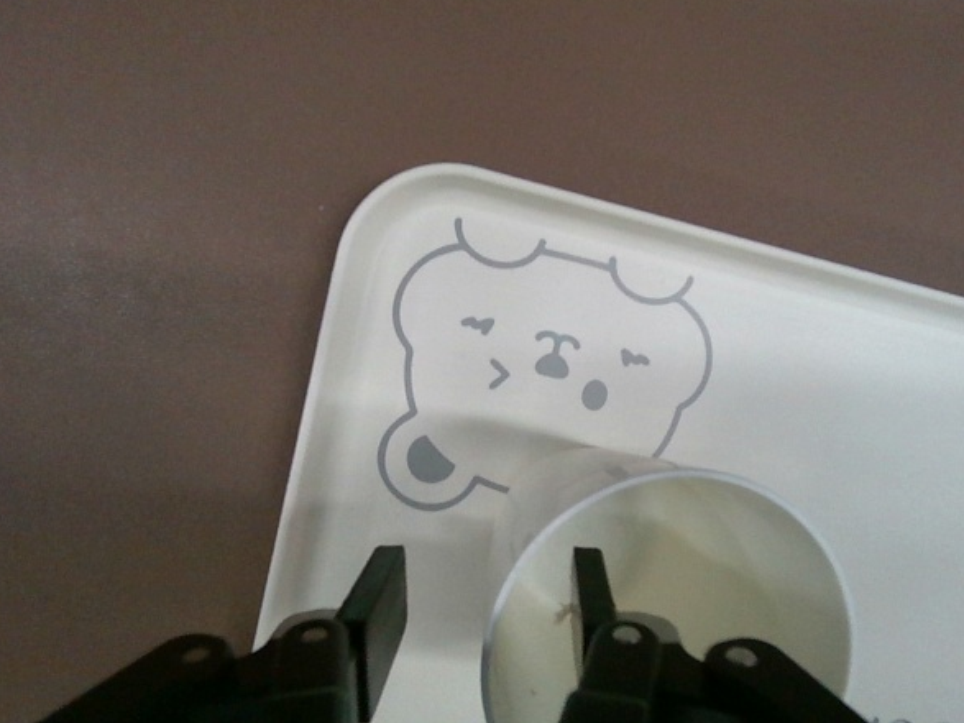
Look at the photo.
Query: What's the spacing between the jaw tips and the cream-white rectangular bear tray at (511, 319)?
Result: 8.4 cm away.
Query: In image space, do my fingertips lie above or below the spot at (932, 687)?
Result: The fingertips appear above the spot at (932, 687) in the image.
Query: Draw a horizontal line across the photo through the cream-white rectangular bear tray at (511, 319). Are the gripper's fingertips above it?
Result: No.
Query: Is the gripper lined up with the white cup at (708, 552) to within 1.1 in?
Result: no
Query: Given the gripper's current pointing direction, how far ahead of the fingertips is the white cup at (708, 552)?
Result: Still 1.9 cm.
